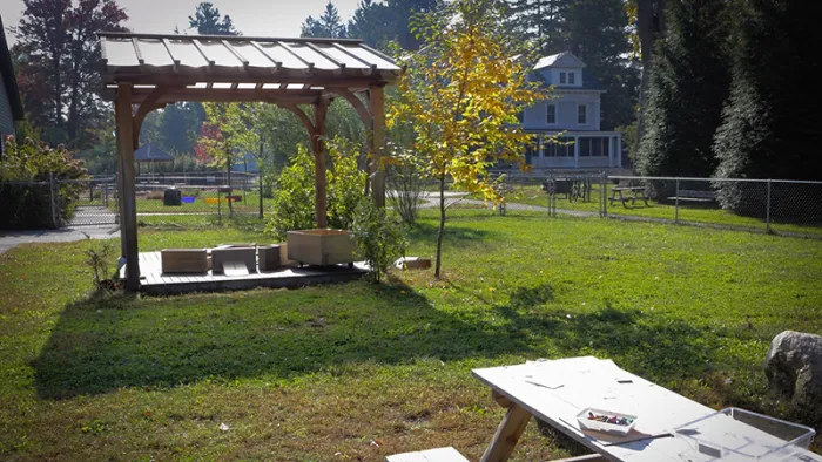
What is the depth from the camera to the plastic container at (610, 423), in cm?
314.3
